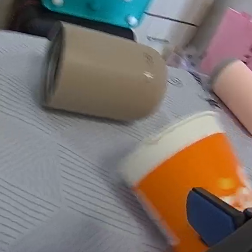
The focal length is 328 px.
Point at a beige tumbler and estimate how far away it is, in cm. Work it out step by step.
Location: (101, 78)
Endpoints: (97, 118), (113, 35)
Size in pixels = √((113 - 97)² + (118 - 35)²) = 85 px
True size ≈ 7.6 cm
Depth = focal length · true size / size in pixels = 328 · 7.6 / 85 = 29.3 cm
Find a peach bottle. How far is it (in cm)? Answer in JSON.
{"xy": [248, 95], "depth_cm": 39.5}
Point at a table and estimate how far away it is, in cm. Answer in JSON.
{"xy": [9, 159], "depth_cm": 24.4}
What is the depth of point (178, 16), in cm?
120.6
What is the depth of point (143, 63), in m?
0.280
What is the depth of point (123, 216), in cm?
24.1
